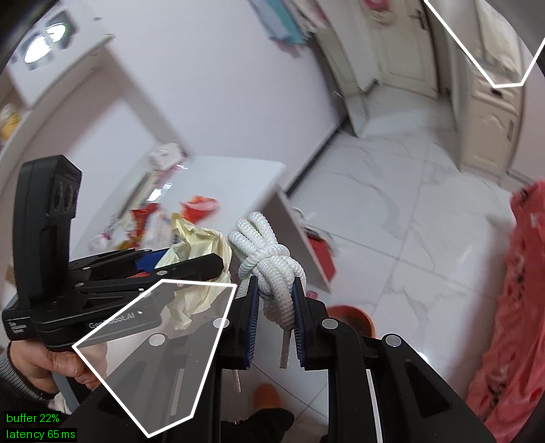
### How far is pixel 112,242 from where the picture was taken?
51.0 cm

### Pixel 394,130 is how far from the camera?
139.5 cm

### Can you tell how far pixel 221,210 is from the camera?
39.7 cm

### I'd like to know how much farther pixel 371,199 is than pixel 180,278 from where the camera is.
100.6 cm

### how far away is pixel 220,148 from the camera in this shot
93.6 cm

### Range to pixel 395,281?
82.1 cm

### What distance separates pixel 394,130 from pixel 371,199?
84.7 cm

